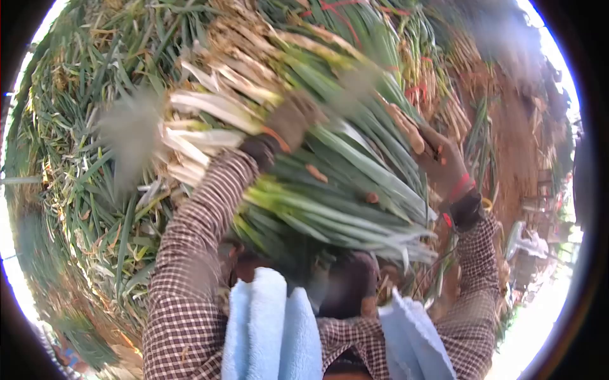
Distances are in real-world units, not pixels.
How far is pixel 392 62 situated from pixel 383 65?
0.04m

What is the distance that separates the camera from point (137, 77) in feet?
1.55

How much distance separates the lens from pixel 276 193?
0.41 metres

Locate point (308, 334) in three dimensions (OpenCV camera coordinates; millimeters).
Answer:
(18, 161, 160)

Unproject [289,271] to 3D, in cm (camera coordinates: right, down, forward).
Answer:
(-0.7, 24.0, 48.6)

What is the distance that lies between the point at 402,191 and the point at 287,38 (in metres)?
0.50

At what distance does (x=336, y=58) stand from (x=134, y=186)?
30.65 inches

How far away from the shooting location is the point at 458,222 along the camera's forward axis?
0.26 meters

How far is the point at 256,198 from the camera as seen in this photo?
0.40 metres

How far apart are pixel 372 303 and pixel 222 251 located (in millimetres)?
552

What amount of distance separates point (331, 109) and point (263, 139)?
220 mm

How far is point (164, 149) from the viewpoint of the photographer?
0.42 meters

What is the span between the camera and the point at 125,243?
0.46m

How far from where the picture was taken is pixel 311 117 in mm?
359

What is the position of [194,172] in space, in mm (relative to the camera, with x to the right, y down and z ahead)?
(-228, -23, 417)

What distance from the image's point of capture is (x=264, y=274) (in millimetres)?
242

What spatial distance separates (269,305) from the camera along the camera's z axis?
0.605ft

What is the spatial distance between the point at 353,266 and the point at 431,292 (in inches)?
33.39
